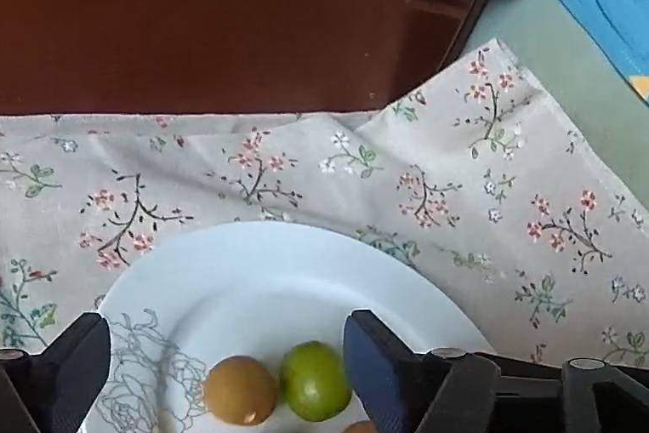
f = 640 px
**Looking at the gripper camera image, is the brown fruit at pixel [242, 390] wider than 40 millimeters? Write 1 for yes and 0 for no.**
0

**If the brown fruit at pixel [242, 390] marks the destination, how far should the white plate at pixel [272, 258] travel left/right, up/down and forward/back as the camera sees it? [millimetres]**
left: 16 millimeters, down: 41 millimeters and back: 75 millimeters

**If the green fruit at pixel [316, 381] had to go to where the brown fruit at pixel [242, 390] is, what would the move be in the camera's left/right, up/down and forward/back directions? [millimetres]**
left: 29 millimeters, down: 0 millimeters and back: 7 millimeters

